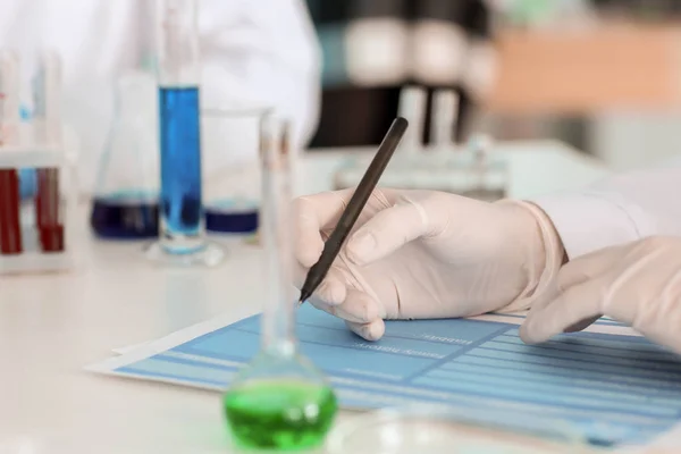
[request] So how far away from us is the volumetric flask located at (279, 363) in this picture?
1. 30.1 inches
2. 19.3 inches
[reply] 1
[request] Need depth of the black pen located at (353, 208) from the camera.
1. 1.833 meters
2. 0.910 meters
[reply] 2
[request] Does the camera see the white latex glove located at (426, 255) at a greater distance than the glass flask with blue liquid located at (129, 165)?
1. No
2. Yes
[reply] 1
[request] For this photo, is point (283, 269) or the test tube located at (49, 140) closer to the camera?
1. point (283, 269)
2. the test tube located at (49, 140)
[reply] 1
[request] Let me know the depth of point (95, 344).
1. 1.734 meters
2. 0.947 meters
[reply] 2
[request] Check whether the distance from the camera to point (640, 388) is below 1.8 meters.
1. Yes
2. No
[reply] 1
